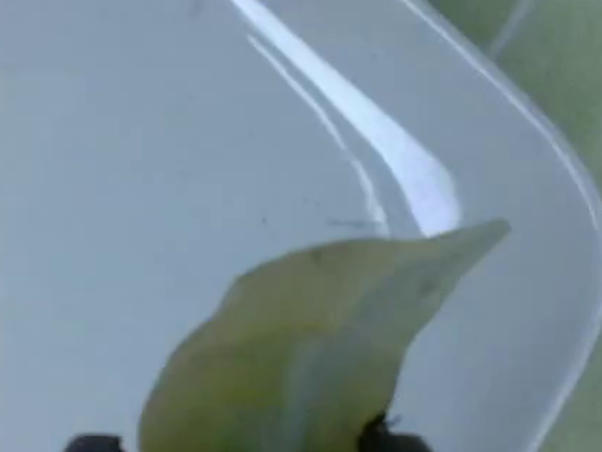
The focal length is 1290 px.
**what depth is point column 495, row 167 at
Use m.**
Around 0.216 metres

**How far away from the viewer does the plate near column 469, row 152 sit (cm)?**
Around 21.3 centimetres

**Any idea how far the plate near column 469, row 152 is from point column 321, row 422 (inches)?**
Around 4.2 inches

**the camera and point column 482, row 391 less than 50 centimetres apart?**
Yes

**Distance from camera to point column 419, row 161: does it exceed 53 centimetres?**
No

